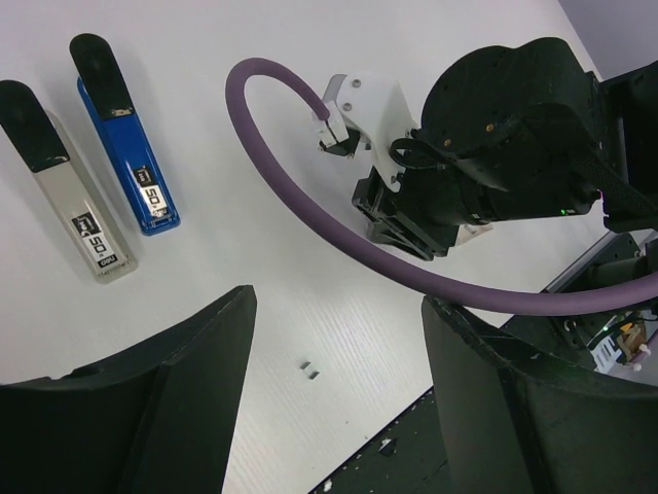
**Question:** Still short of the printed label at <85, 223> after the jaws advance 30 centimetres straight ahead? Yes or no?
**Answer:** No.

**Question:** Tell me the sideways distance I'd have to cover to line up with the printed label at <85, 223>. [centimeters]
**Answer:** Left: 17.9 centimetres.

